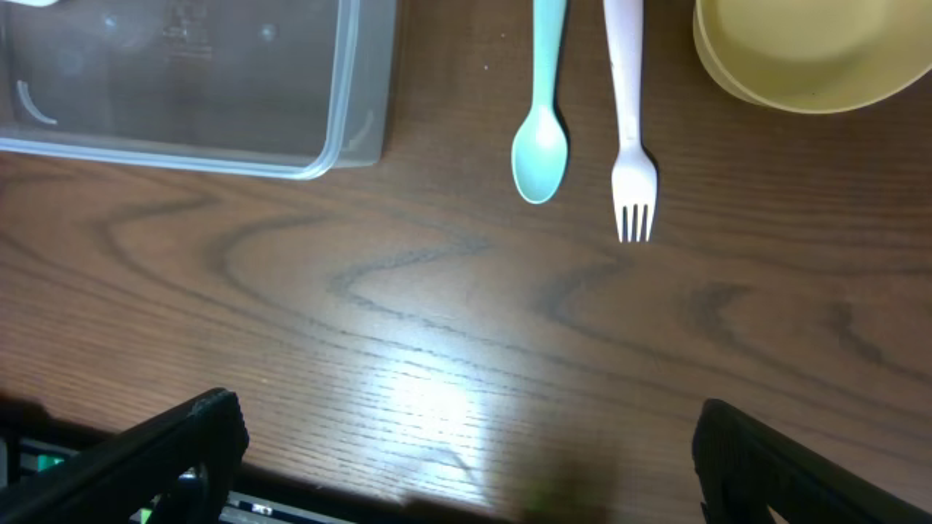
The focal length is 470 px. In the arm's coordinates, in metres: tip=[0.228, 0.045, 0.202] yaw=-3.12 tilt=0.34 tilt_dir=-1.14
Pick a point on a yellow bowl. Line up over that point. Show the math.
Yellow bowl: pixel (801, 56)
Spot straight below the gripper: (511, 276)
Error right in the picture ≈ 0.160 m
Error up in the picture ≈ 0.130 m
Picture right, in the arm's axes = (cos(yaw), sin(yaw)) = (cos(-3.12), sin(-3.12)) = (-1.000, -0.022)
Picture up, in the arm's axes = (-sin(yaw), cos(yaw)) = (0.022, -1.000)
Move = error right * picture right + error up * picture up = 0.160 * (-1.000, -0.022) + 0.130 * (0.022, -1.000) = (-0.157, -0.134) m
New position = tip + move = (0.228, 0.045) + (-0.157, -0.134) = (0.071, -0.089) m
Length of the move = sqrt((-0.157)^2 + (-0.134)^2) = 0.206 m
Lined up before moving (within 0.02 m)? 0.206 >= 0.02, so no
